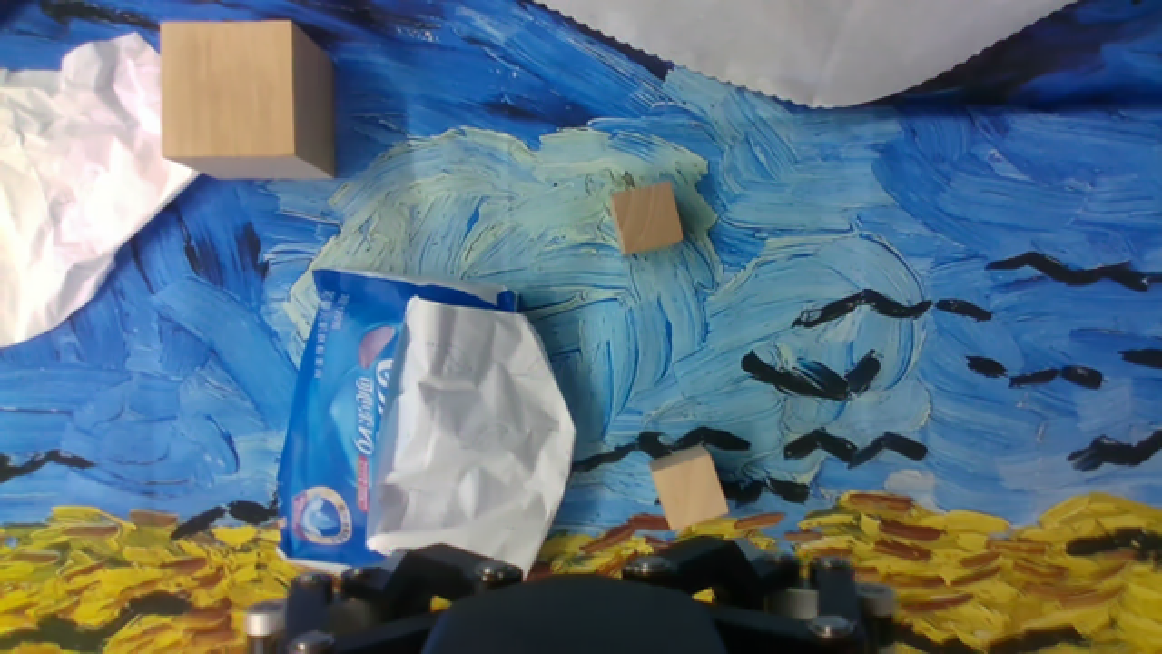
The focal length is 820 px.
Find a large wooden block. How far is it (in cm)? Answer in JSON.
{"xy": [247, 88], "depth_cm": 36.4}
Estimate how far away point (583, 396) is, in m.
0.424
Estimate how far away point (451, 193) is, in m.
0.422
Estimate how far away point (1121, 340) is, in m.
0.431
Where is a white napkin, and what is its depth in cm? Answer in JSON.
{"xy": [91, 180], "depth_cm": 41.1}
